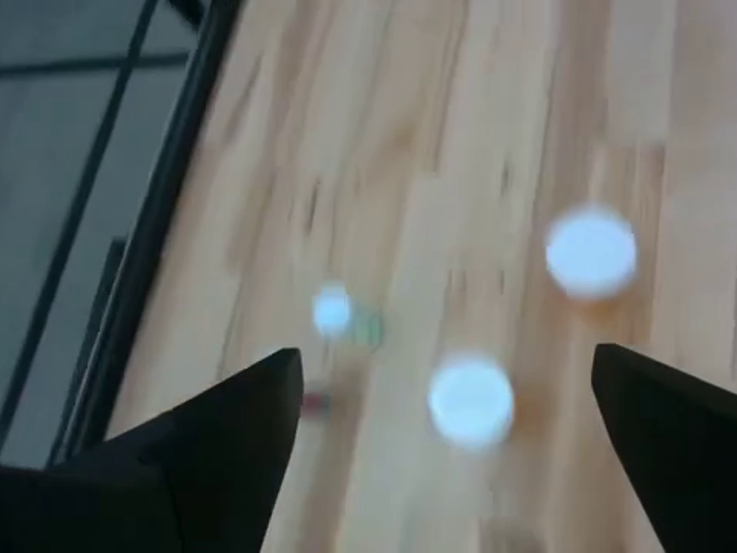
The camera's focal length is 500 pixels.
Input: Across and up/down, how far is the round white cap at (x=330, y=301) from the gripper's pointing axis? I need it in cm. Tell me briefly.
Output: Go 5.3 cm to the left and 6.1 cm down.
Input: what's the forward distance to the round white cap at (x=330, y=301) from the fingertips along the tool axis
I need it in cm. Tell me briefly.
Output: 18.9 cm in the pointing direction.
